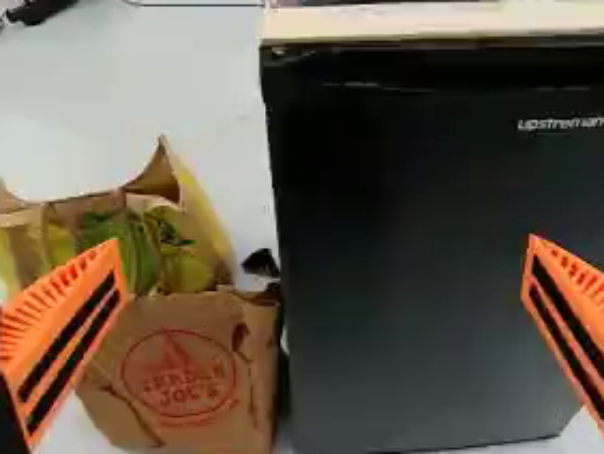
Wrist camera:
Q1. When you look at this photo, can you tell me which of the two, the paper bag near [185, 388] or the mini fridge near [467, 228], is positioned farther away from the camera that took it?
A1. The paper bag.

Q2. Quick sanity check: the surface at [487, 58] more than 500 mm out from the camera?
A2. No.

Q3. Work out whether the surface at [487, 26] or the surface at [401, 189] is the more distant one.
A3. The surface at [401, 189].

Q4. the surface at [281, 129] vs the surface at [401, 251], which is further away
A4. The surface at [401, 251].

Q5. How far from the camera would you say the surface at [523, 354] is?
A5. 679 mm.

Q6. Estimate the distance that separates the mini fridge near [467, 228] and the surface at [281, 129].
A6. 206 mm.

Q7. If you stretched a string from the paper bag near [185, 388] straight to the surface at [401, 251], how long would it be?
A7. 507 mm.

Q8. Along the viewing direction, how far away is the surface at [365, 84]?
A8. 351 mm.

